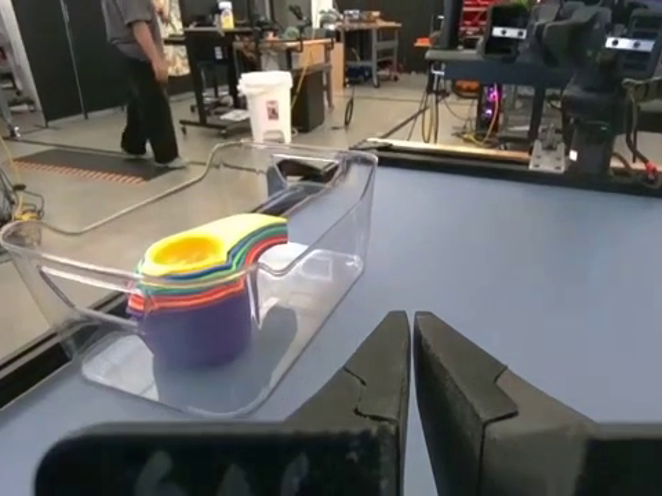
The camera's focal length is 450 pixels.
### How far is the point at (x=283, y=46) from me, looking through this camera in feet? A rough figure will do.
16 feet.

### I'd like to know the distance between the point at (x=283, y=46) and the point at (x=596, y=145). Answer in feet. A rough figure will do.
16 feet.

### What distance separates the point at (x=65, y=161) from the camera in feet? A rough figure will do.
13 feet.

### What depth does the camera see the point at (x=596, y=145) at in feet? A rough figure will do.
2 feet.

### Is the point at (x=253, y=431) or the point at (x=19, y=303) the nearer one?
The point at (x=253, y=431).

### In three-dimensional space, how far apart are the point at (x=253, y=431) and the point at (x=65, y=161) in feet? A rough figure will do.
15 feet.

